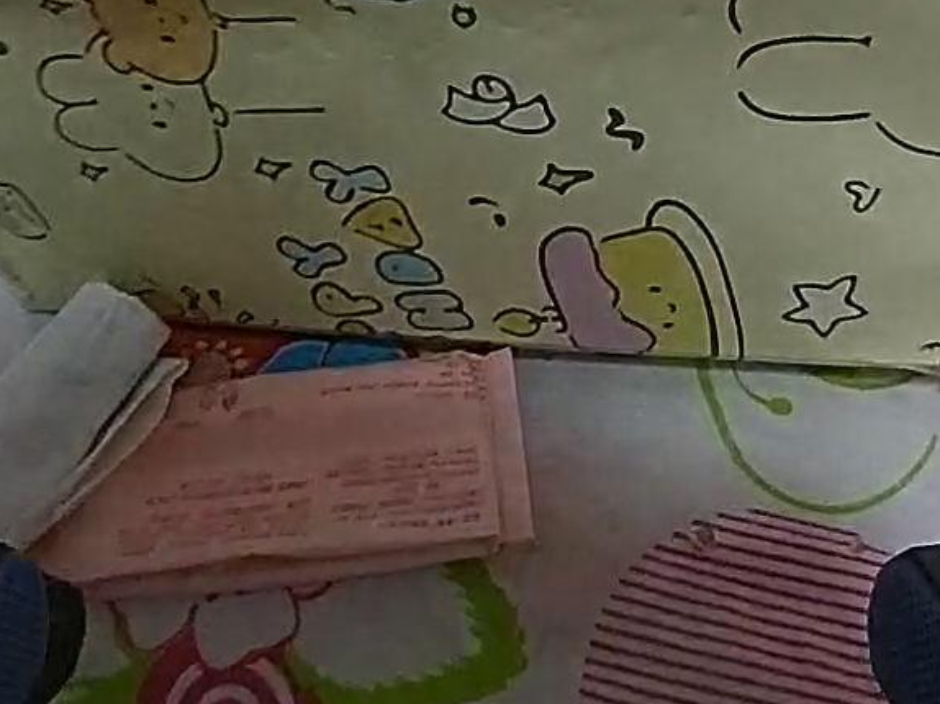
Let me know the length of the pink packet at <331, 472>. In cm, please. 7.5cm.
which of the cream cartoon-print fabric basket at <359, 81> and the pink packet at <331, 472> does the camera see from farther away The pink packet.
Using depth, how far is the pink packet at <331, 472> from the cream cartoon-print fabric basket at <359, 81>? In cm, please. 6.4cm.
